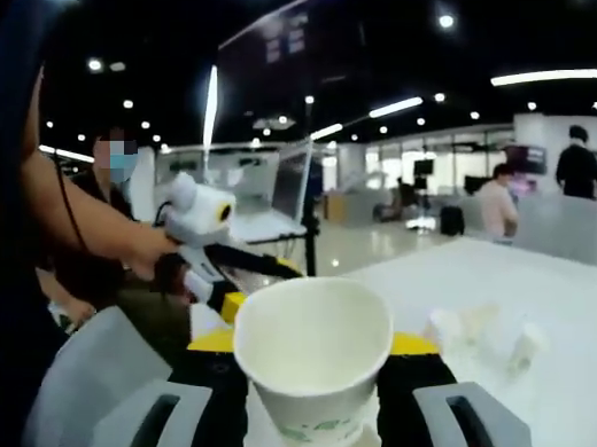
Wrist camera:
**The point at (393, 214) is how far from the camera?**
5.664 m

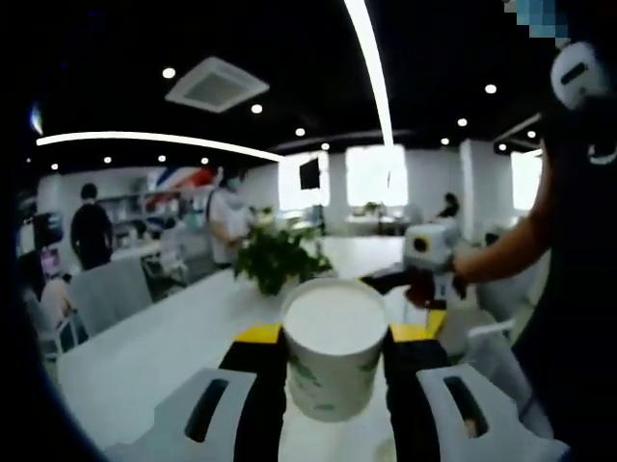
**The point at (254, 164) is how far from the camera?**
6.314 m

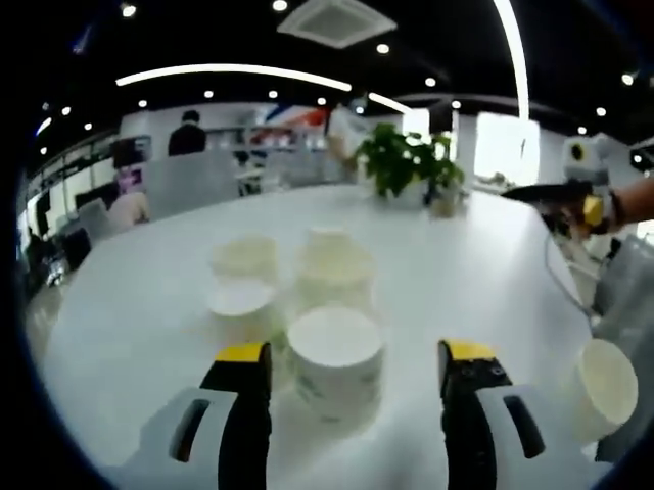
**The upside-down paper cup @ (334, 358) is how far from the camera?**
0.093 m

